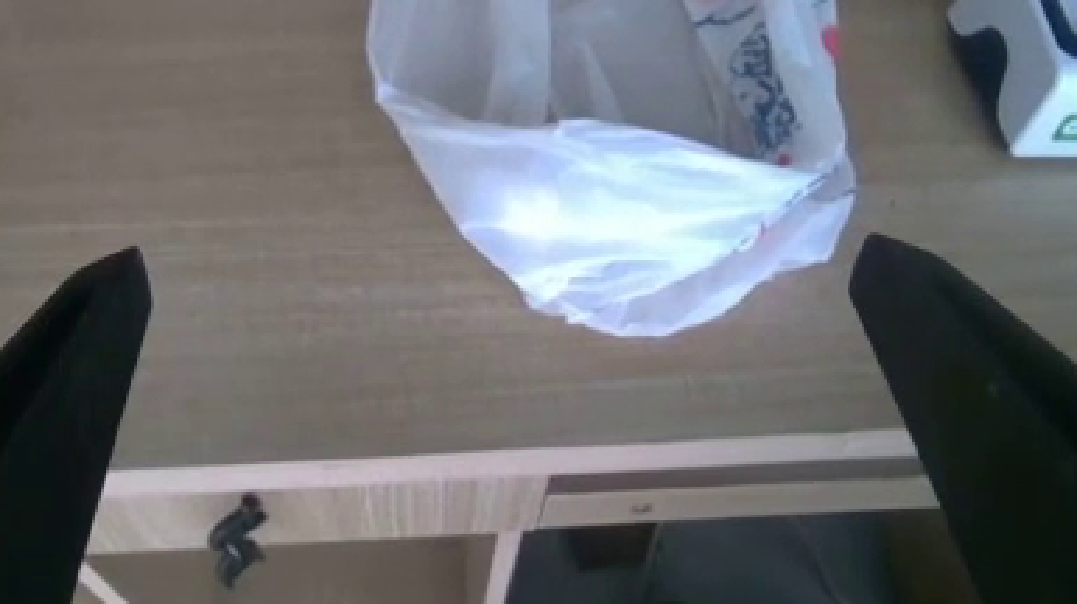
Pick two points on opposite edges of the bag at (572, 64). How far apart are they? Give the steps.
Actual span: about 22.1 cm
Opposite edges: (377, 84), (836, 38)
Span in pixels = sqrt((836 - 377)^2 + (84 - 38)^2) = 461 px
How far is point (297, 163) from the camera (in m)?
0.476
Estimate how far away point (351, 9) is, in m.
0.542
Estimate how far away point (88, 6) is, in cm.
54.4
